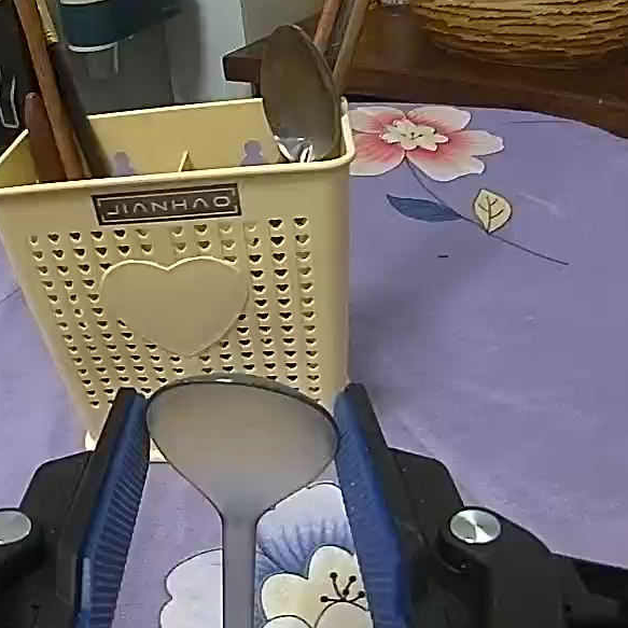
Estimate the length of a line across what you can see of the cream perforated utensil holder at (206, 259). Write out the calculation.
True size: about 13.2 cm
Edge pixels: (19, 284), (348, 243)
Size in the image = sqrt((348 - 19)^2 + (284 - 243)^2) = 332 px
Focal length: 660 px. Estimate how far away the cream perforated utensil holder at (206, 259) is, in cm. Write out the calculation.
Distance = focal length * true size / size in the image = 660 * 13.2 / 332 = 26.2 cm
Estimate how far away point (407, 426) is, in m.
0.31
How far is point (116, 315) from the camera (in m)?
0.26
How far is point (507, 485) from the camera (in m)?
0.27
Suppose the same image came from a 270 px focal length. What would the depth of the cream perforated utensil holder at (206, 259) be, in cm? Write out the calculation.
Distance = focal length * true size / size in the image = 270 * 13.2 / 332 = 10.7 cm
